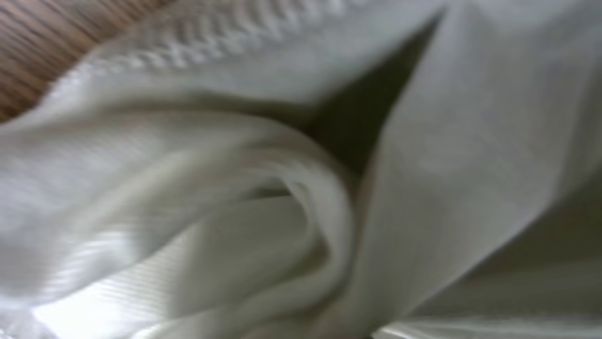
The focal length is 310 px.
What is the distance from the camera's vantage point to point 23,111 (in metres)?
0.061

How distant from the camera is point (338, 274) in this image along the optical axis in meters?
0.078

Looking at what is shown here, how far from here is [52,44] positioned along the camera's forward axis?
2.04 inches

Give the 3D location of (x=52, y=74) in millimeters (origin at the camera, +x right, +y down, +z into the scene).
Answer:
(-46, -18, 56)

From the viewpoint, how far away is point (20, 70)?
55 mm

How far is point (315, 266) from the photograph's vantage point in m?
0.079

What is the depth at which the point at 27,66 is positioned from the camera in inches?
2.14

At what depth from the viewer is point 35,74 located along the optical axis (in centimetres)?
5.6

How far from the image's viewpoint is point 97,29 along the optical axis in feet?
0.166

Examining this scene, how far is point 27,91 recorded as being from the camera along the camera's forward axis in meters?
0.058
